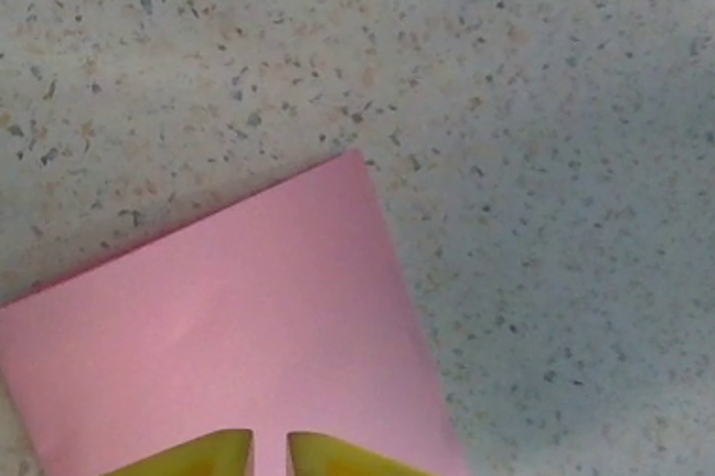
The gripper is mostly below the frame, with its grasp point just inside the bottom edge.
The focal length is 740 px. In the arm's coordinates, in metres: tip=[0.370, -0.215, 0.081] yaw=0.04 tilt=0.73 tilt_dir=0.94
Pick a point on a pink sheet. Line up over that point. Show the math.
Pink sheet: pixel (266, 320)
Where the gripper would land: (109, 387)
Gap right in the picture ~ 0.038 m
Gap up in the picture ~ 0.013 m
Picture right, in the arm's axes = (cos(yaw), sin(yaw)) = (cos(0.04), sin(0.04)) = (0.999, 0.040)
Picture up, in the arm's axes = (-sin(yaw), cos(yaw)) = (-0.040, 0.999)
Move = gap right * picture right + gap up * picture up = 0.038 * (0.999, 0.040) + 0.013 * (-0.040, 0.999) = (0.037, 0.015) m
Target = tip + move = (0.370, -0.215) + (0.037, 0.015) = (0.407, -0.200) m
Distance to move = sqrt(0.037**2 + 0.015**2) = 0.040 m
Lined up already (within 0.02 m)? 0.040 >= 0.02, so no
